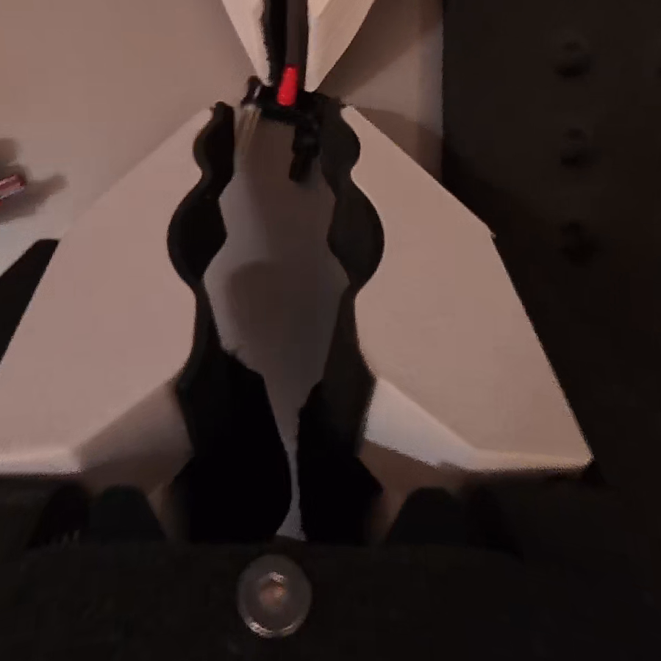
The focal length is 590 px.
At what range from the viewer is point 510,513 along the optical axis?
2.67 inches

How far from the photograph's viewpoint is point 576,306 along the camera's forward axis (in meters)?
0.140

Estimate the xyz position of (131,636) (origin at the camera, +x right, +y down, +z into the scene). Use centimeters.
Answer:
(-1.6, 2.3, 5.4)

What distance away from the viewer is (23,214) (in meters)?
0.150

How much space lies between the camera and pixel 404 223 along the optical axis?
0.321ft

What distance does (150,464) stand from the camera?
0.237 feet

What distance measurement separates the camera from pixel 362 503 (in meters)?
0.163

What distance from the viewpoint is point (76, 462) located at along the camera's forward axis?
6.7 centimetres

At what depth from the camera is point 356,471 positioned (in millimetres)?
162

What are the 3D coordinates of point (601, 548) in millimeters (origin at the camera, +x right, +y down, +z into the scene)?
(25, 19, 66)

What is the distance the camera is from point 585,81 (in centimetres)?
13.3
